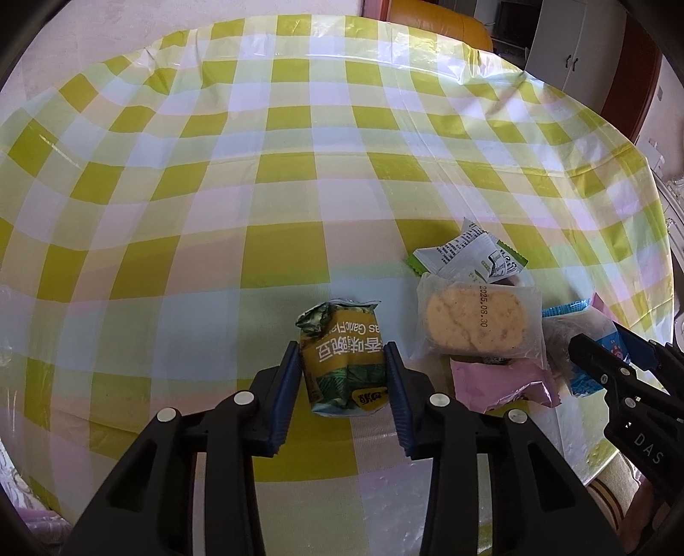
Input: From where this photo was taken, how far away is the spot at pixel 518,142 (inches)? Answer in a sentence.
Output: By my estimate, the spot at pixel 518,142 is 11.8in from the camera.
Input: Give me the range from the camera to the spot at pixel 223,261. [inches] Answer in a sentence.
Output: The estimated depth of the spot at pixel 223,261 from the camera is 6.5in.
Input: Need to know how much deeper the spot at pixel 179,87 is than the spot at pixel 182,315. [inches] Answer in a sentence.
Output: Subtracting the depth of the spot at pixel 182,315 from that of the spot at pixel 179,87 gives 4.5in.
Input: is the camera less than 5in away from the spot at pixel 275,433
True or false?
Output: true
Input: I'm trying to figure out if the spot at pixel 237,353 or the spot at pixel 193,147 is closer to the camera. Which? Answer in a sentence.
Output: Of the spot at pixel 237,353 and the spot at pixel 193,147, the lower depth value goes to the spot at pixel 237,353.
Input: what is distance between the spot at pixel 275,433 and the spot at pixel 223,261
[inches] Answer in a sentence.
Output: The spot at pixel 223,261 lies at a distance from the spot at pixel 275,433 of about 5.1in.
